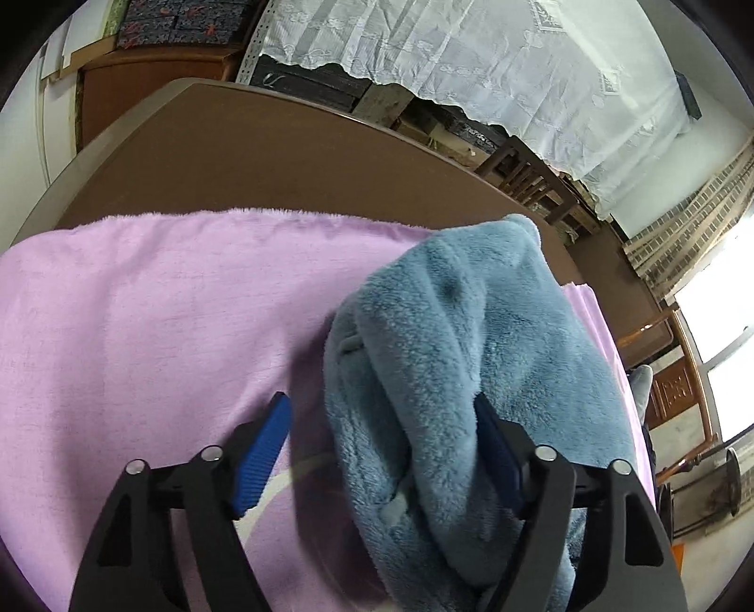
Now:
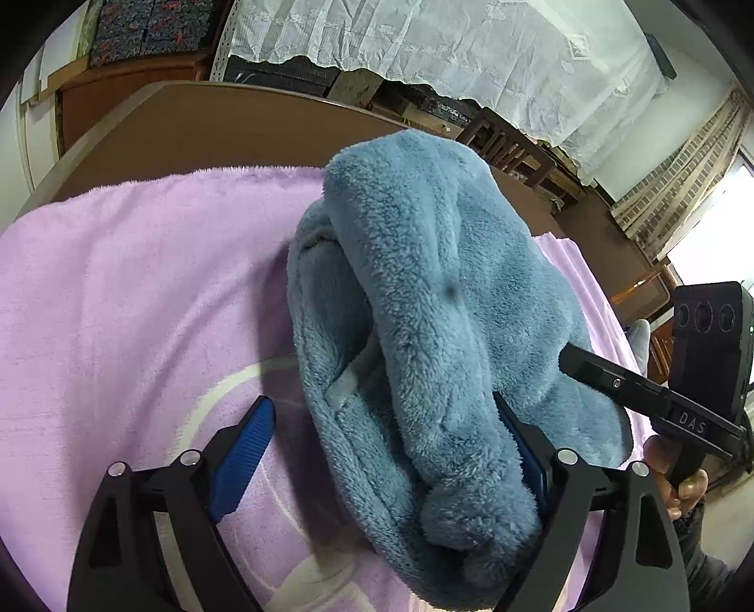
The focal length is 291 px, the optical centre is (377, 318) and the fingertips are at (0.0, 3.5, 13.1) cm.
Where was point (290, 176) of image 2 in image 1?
[335, 225]
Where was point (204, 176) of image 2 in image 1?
[241, 217]
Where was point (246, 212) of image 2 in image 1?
[289, 267]
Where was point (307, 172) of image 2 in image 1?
[354, 222]
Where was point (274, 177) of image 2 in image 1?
[318, 224]
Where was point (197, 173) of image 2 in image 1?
[233, 212]
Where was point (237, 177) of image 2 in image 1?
[278, 222]
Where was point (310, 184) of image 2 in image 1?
[356, 236]
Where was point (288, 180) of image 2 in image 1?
[333, 229]
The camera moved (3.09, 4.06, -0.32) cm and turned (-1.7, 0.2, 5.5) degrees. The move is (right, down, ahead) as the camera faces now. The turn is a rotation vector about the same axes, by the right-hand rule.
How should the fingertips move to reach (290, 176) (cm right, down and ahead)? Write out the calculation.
Same point in image 1: (335, 225)
Lens distortion: too large to triangulate
Estimated depth ≈ 20.4 cm
Right of the camera ≈ -6.9 cm
Down from the camera ≈ -11.2 cm
Offset = (right, down, depth) − fingertips = (-6.9, -11.2, 20.4) − (0.0, 3.5, 13.1) = (-6.9, -14.7, 7.3) cm
If I closed now, would that point be between the fingertips? no
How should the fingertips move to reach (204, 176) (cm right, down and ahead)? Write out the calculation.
Same point in image 1: (241, 217)
Lens distortion: too large to triangulate
Estimated depth ≈ 16.7 cm
Right of the camera ≈ -12.7 cm
Down from the camera ≈ -10.4 cm
Offset = (right, down, depth) − fingertips = (-12.7, -10.4, 16.7) − (0.0, 3.5, 13.1) = (-12.7, -13.9, 3.6) cm
If I closed now, would that point be between the fingertips? no
